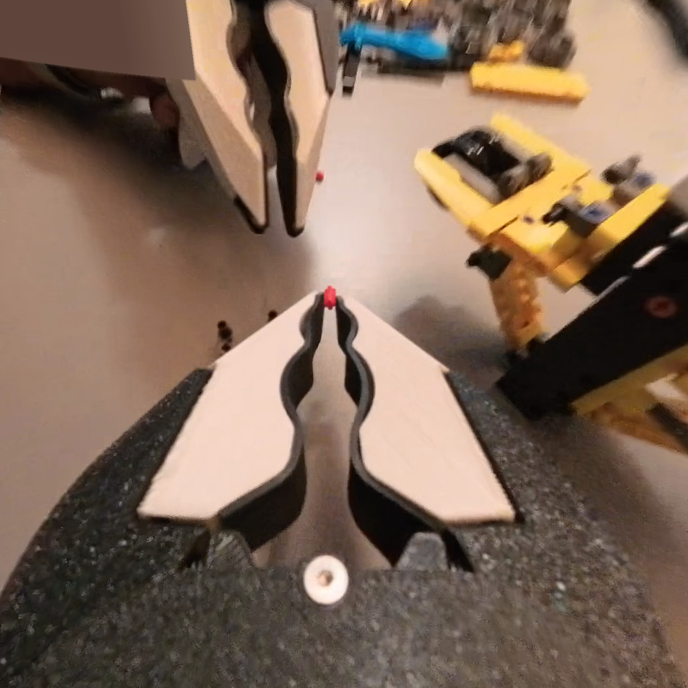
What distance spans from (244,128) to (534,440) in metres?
0.181

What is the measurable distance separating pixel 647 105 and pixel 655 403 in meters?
0.306

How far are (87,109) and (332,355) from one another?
0.805ft

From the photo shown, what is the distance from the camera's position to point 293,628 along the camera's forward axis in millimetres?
48

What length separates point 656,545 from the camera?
0.550 feet

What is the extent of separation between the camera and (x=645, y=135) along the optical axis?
295mm

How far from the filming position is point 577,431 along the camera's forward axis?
18.7 centimetres

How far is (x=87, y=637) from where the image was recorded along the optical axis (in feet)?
0.153

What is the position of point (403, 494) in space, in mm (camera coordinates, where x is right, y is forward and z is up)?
(10, 68, -26)

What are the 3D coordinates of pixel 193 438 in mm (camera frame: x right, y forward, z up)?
(-30, 77, -19)

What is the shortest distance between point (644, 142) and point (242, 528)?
14.91 inches

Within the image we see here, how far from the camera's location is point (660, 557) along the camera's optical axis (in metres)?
0.166

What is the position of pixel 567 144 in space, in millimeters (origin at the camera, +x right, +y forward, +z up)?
(164, 283, 147)

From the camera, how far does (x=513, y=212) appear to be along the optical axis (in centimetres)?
14.5

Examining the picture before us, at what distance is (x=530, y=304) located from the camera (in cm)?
19.0

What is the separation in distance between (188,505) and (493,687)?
4.9 cm

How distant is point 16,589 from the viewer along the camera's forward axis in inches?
2.13

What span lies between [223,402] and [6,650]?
4.8cm
